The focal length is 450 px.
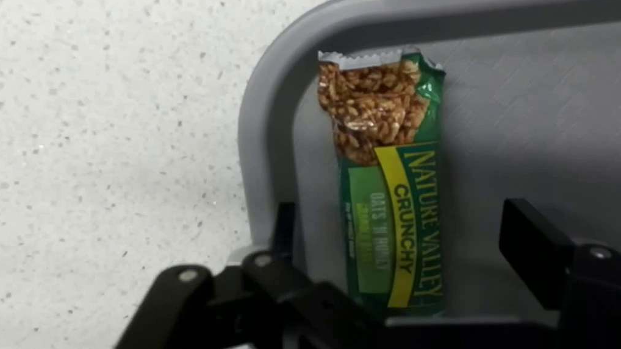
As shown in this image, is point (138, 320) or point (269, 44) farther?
point (269, 44)

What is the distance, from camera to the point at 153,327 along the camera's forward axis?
0.09 metres

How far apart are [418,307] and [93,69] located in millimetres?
170

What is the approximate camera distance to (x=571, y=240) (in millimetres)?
129

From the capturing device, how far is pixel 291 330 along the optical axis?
9.4 centimetres

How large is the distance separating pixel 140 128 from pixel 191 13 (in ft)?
0.18

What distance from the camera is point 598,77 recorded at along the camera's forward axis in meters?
0.18

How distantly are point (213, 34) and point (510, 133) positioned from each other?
13.1 centimetres

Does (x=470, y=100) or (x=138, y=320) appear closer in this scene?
(x=138, y=320)

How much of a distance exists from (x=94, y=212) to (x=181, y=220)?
0.04 meters

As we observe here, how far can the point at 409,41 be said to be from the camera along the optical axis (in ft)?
0.58

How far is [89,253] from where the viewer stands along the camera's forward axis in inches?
8.41

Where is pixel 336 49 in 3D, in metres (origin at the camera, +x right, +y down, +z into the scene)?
(0.010, -0.049, 0.174)

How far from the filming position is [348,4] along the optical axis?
162 millimetres

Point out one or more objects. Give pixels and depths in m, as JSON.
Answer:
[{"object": "green snack bar", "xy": [393, 202], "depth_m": 0.168}]

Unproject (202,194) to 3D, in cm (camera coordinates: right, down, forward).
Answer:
(-4.9, 0.9, 20.3)

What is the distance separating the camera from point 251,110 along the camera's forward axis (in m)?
0.17

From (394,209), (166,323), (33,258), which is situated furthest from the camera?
(33,258)
